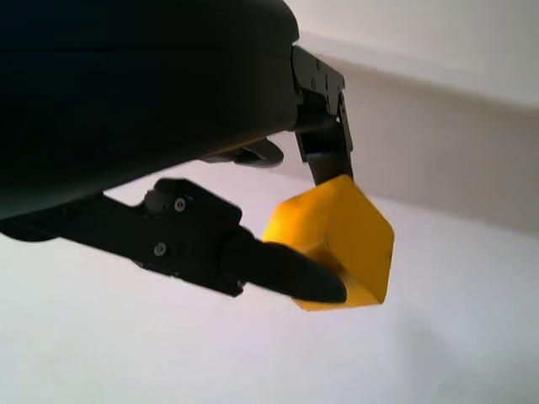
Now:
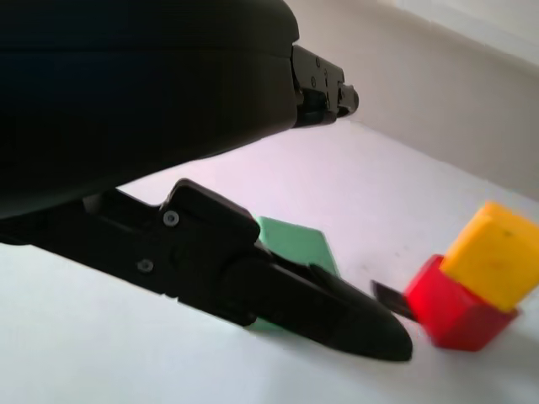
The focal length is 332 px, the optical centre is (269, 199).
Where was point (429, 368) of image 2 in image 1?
out of view
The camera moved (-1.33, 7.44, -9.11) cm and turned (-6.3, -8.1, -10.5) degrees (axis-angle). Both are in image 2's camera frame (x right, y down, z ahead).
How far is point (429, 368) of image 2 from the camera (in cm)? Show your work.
Same point in image 1: out of view, so can't triangulate
Depth by eye: about 21.6 cm
